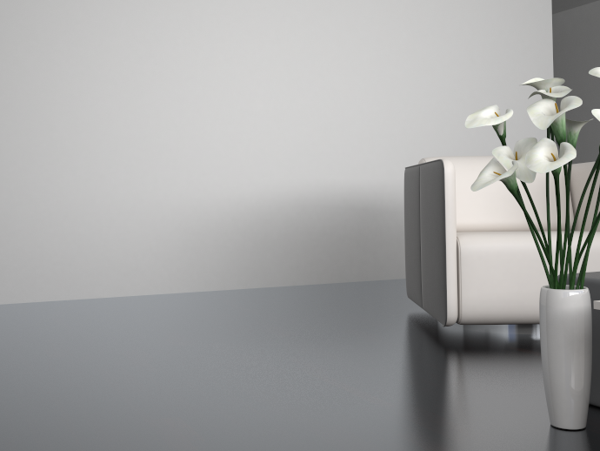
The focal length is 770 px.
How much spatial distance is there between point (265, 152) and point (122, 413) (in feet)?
9.02

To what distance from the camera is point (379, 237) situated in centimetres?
485

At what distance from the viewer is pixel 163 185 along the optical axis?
4.23 meters

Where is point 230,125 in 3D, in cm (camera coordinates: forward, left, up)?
(439, 40, 58)

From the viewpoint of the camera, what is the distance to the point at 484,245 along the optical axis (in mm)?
2790

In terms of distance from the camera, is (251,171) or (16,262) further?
(251,171)

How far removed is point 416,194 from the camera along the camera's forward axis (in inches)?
130

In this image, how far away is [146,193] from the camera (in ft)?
13.7

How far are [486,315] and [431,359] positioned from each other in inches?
15.5

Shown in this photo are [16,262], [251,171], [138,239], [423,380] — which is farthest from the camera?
[251,171]

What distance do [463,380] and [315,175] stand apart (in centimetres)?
256

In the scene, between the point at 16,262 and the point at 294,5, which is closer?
the point at 16,262

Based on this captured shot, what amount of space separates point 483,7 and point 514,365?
3.41m

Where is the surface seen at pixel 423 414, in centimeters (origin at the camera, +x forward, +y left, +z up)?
(188, -29, -45)

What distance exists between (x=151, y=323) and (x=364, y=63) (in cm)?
233

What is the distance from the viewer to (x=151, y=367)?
2.41 meters

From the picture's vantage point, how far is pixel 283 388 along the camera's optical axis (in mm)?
2140

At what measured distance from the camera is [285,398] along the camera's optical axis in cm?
204

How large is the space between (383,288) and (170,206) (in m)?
1.30

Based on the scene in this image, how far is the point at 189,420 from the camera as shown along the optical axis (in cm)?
184

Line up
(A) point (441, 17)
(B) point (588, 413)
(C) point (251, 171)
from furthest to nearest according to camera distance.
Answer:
1. (A) point (441, 17)
2. (C) point (251, 171)
3. (B) point (588, 413)

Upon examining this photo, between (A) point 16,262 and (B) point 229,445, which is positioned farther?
(A) point 16,262

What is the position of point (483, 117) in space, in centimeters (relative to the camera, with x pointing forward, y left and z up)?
(169, -41, 24)
